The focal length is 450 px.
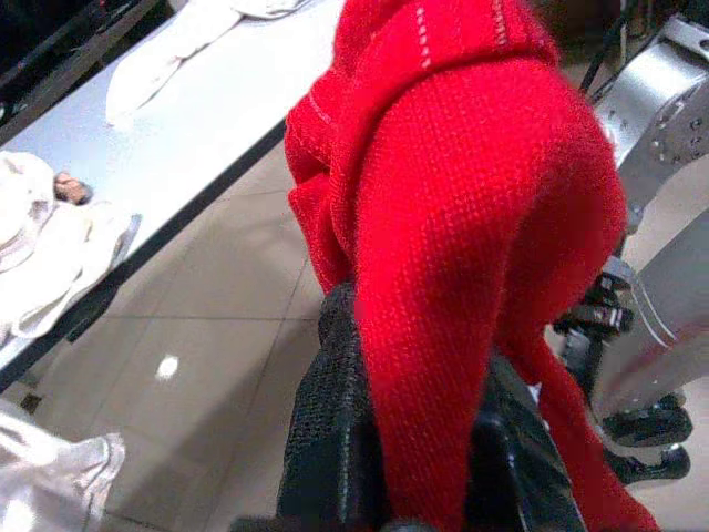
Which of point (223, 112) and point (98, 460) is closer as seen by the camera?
point (98, 460)

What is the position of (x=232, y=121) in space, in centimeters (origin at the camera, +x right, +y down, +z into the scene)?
(-13.3, -16.1, 47.2)

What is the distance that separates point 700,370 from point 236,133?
18.68 inches

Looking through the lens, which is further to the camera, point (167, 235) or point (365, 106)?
point (167, 235)

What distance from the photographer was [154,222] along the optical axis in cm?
40.5

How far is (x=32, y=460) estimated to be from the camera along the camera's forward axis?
0.336m

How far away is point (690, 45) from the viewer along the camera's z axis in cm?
24.0

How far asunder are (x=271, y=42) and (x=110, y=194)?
27.9cm

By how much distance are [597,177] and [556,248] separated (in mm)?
13

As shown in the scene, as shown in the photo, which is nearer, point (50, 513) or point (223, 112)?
point (50, 513)

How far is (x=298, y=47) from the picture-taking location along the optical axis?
0.525 meters

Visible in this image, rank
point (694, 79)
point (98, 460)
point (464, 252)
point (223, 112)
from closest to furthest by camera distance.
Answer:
point (464, 252) → point (694, 79) → point (98, 460) → point (223, 112)

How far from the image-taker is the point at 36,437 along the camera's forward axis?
339mm

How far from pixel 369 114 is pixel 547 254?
1.42 inches

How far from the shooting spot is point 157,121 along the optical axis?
56.3 centimetres

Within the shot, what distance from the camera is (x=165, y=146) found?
0.502 m

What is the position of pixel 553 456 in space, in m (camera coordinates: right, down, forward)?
(0.028, 0.026, 0.063)

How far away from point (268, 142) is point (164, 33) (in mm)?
462

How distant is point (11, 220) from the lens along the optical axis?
0.420 m

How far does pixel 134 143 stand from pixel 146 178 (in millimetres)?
111

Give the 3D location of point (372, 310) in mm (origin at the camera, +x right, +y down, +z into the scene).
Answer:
(2, 5, 58)

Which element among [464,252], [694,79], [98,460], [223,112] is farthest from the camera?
[223,112]

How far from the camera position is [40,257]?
0.413m
